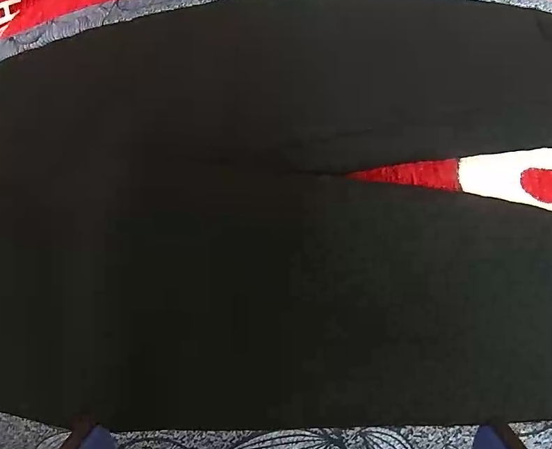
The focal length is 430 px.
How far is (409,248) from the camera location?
20.5cm

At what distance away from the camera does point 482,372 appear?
0.182m

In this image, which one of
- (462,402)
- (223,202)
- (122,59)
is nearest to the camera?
(462,402)

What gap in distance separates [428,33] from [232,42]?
129 mm

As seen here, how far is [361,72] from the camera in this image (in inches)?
9.66

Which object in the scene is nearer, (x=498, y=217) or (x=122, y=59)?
(x=498, y=217)

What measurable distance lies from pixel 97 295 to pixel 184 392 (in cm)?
7.0

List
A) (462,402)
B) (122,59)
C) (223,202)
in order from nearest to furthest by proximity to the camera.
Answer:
(462,402) < (223,202) < (122,59)

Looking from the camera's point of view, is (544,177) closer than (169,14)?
Yes

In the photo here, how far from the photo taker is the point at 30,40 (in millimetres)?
313

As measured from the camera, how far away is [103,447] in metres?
0.100

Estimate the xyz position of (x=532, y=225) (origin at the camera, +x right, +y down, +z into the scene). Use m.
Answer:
(0.138, -0.005, 0.203)

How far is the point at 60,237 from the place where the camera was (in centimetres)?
22.7

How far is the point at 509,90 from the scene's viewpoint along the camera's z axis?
23.4 centimetres

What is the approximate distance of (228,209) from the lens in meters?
0.220

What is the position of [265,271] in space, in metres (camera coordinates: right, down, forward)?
(-0.005, 0.023, 0.208)

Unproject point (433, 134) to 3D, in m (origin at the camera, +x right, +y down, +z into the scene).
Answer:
(0.087, -0.053, 0.227)

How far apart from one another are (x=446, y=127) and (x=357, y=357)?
0.138 m

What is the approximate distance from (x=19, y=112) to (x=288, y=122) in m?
0.205

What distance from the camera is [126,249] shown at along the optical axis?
21.9 cm

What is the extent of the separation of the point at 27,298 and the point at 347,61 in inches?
9.30

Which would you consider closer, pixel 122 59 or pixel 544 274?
pixel 544 274

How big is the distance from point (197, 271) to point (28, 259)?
0.362ft
